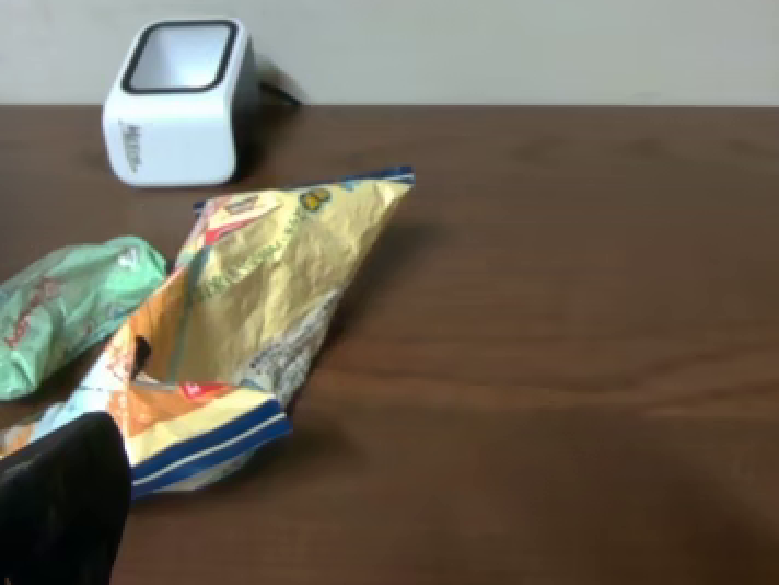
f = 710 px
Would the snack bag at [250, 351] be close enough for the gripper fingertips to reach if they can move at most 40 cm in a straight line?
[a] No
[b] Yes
b
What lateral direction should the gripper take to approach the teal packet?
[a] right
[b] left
b
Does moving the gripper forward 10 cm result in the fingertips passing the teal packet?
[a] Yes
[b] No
b
